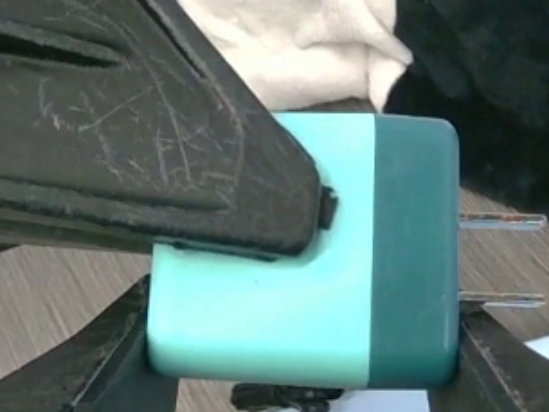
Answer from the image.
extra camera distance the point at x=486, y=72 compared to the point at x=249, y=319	26.3cm
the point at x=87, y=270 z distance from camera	41.9cm
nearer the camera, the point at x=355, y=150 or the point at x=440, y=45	The point at x=355, y=150
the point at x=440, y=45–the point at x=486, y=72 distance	2.8cm
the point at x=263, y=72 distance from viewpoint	43.8cm
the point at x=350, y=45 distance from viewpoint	41.7cm
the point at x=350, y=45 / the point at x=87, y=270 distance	18.4cm
